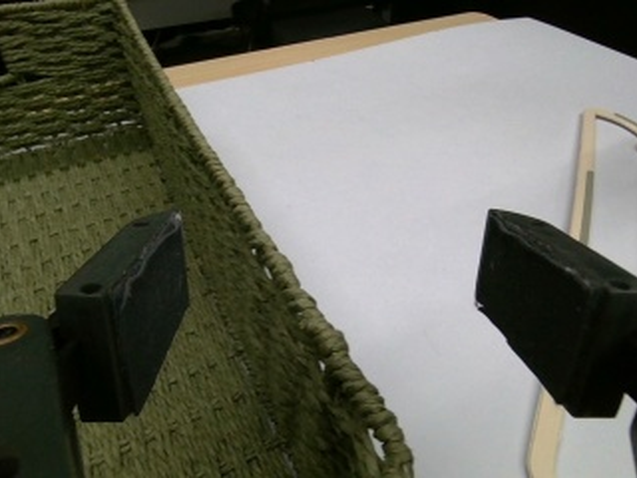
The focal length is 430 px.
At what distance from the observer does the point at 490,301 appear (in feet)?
0.34

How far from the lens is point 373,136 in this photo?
42.0 cm

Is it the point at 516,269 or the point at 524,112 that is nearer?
the point at 516,269

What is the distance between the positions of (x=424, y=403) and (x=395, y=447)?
14.6 centimetres

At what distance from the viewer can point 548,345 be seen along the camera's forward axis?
0.273ft

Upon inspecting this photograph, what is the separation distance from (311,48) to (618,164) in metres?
0.41

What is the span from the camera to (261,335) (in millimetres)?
178

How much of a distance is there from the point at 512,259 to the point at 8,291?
0.29m

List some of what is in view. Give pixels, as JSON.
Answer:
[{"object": "hanger", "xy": [584, 200]}]

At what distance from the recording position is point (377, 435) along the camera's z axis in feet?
0.34

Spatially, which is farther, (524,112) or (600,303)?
(524,112)

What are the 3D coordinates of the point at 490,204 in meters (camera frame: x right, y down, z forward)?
(0.141, -0.028, 0.357)

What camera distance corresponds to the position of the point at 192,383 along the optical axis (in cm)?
22.9

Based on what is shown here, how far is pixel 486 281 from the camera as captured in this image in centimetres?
10.4

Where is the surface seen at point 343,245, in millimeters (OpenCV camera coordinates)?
(18, 5, 316)

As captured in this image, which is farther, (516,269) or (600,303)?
(516,269)

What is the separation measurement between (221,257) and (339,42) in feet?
1.72

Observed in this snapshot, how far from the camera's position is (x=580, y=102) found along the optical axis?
19.33 inches
